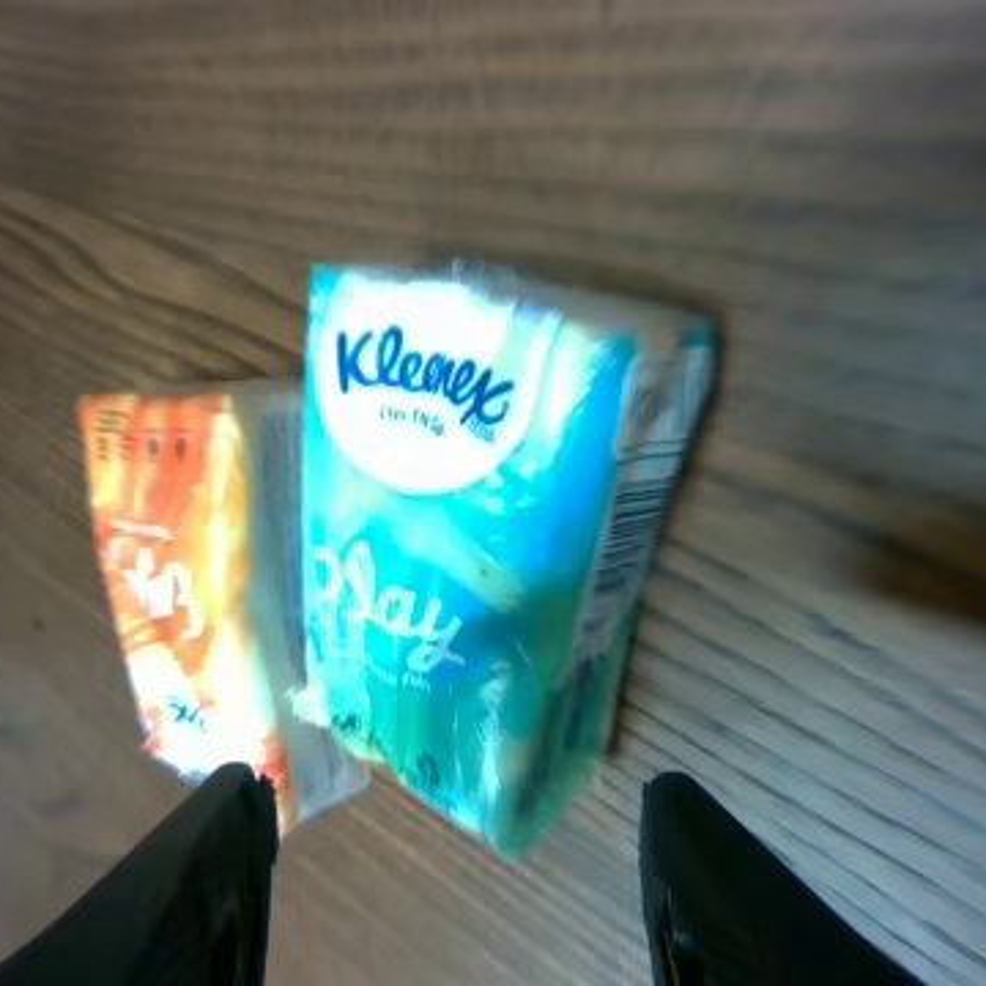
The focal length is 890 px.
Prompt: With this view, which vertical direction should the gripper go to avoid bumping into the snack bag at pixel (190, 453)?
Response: Down.

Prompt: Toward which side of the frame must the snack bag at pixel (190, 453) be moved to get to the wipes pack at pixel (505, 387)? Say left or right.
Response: Right.

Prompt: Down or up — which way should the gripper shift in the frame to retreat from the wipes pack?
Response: Down.

